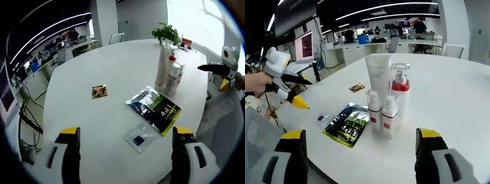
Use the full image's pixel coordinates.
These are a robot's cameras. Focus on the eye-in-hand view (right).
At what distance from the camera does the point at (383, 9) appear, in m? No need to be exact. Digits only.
4.20
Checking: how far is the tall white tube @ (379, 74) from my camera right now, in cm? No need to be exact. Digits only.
22
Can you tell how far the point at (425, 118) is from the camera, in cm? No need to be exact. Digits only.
27
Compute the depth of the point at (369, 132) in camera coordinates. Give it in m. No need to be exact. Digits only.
0.27
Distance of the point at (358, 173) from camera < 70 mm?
No.
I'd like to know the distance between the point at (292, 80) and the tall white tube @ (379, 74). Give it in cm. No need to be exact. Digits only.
28
